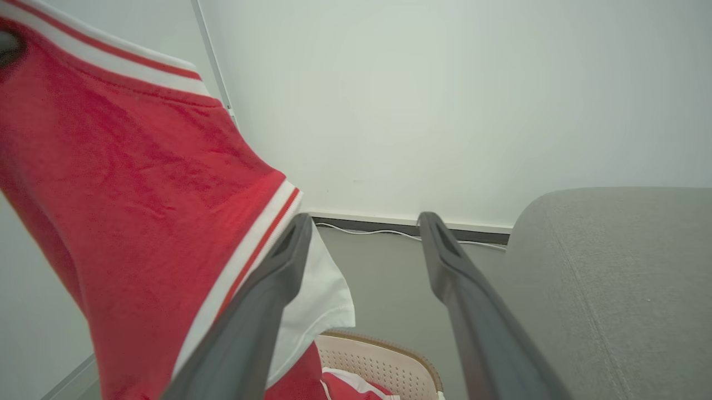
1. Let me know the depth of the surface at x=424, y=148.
The depth is 78.8 cm.
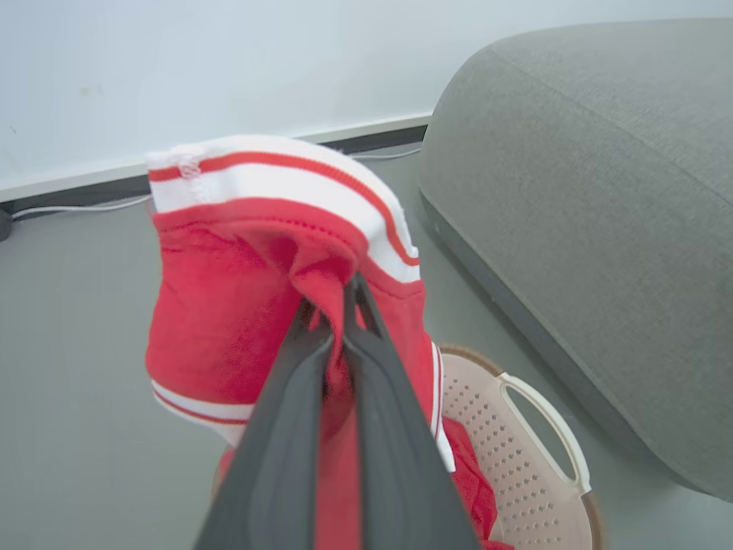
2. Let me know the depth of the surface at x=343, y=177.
The depth is 8.3 cm.
